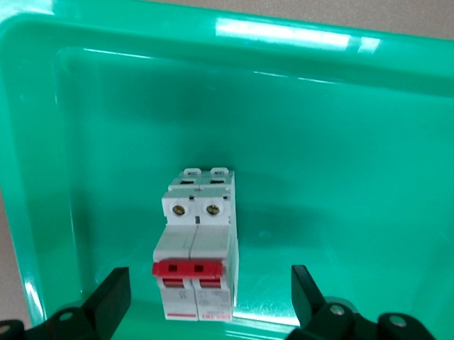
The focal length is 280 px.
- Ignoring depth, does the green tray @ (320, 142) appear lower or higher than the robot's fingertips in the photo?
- Higher.
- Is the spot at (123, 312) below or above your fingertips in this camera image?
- Below.
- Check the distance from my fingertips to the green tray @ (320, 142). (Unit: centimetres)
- Around 10.2 centimetres.
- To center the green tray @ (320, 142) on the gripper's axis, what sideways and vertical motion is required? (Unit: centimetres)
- Right by 6.7 centimetres, up by 7.7 centimetres.
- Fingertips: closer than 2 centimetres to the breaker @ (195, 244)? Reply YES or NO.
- NO.
